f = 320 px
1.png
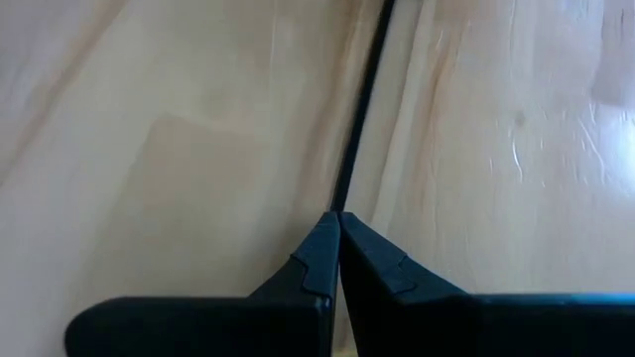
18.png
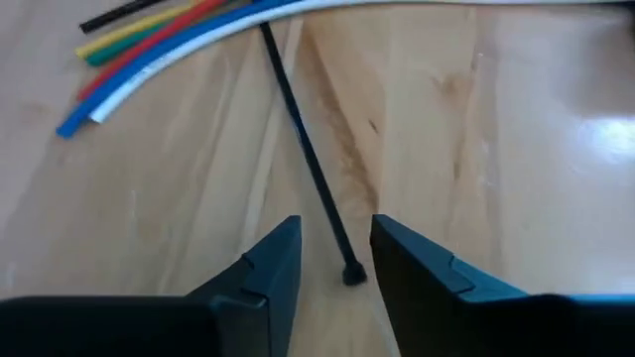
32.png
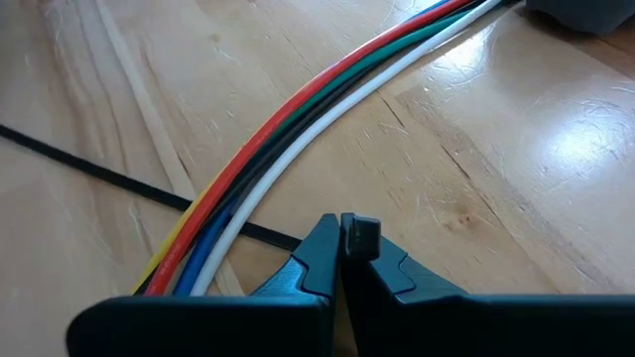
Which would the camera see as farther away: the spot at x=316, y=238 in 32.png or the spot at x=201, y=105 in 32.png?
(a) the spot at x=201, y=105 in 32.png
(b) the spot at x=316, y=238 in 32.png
a

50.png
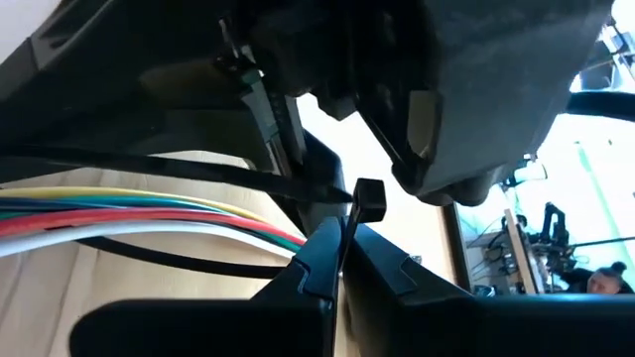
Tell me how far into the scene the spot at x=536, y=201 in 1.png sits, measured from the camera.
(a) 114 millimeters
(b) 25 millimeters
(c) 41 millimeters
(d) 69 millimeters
a

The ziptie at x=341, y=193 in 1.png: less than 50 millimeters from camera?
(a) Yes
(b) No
b

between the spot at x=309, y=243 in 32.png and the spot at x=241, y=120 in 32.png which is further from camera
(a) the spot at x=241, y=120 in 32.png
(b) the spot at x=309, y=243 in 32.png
a

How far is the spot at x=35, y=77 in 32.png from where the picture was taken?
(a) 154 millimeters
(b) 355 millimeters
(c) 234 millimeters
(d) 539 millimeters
a

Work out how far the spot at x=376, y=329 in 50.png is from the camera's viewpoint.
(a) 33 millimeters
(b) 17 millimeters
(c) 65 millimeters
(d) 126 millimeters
c

